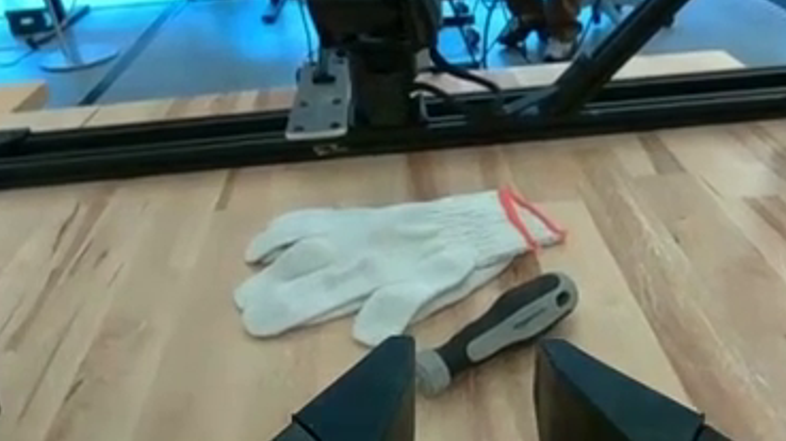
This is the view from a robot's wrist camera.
Would a gripper nudging the grey-handled screwdriver at (537, 301) straight to the image's vertical midline push it right or left?
left
If the white glove at (390, 263) and the grey-handled screwdriver at (537, 301) traded places, would the grey-handled screwdriver at (537, 301) end up to the right or left of the white glove at (390, 263)?
left
